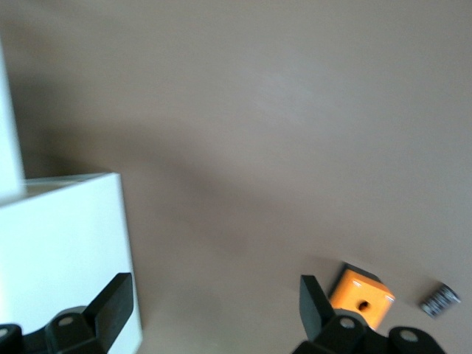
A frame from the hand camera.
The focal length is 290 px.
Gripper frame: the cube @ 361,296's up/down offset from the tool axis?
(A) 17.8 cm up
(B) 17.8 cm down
(B) 17.8 cm down

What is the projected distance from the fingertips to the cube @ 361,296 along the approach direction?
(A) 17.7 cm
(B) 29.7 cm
(B) 29.7 cm

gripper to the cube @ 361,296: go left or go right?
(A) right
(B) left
(A) right

